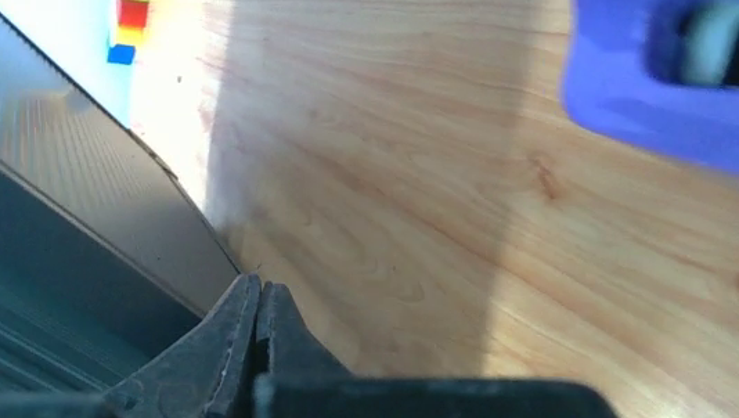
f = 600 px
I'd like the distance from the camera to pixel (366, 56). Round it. 0.25 metres.
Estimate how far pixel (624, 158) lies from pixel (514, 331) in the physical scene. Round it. 0.06 metres.
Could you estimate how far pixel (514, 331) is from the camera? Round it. 0.18 metres.
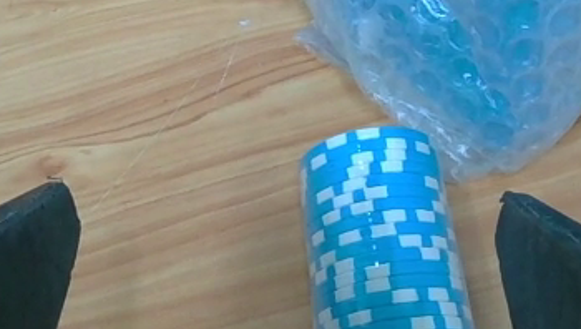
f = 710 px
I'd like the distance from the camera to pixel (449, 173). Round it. 0.21 metres.
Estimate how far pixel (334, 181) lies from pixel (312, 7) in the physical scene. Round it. 0.08 metres.
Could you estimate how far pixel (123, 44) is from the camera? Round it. 0.26 metres.
